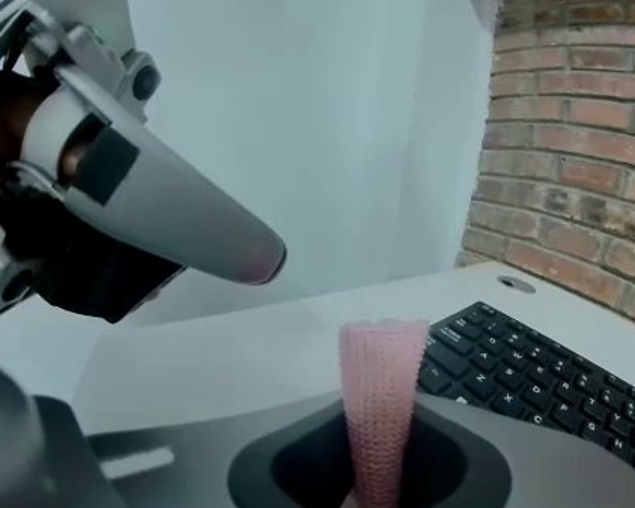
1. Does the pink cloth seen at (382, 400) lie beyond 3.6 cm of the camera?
Yep
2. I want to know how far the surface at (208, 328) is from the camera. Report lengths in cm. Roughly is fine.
19 cm
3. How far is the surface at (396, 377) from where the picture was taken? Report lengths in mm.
64 mm
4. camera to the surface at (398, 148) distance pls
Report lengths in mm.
382 mm
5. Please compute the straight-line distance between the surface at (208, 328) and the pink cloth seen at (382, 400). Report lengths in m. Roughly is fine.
0.17 m
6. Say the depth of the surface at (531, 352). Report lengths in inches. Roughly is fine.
4 in
